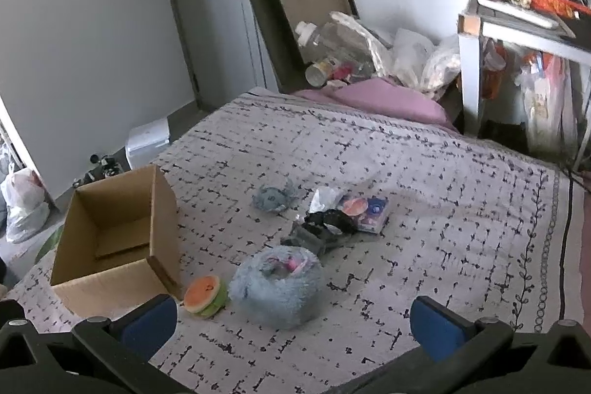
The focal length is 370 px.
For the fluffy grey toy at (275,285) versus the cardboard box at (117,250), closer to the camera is the fluffy grey toy.
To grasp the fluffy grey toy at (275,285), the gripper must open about 9.2 centimeters.
